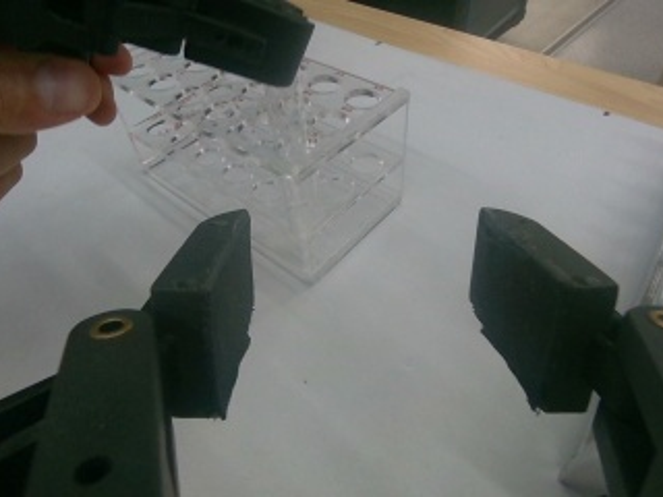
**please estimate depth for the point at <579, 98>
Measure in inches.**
About 14.6 in.

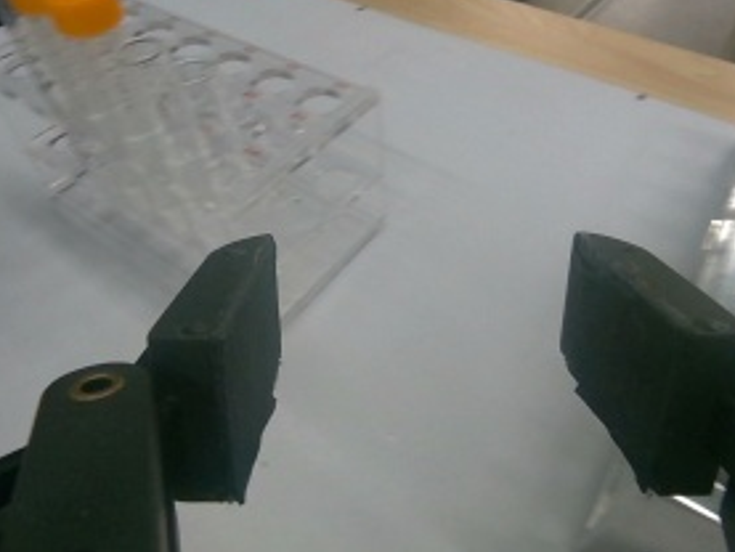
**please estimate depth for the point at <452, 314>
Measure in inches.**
About 9.4 in.

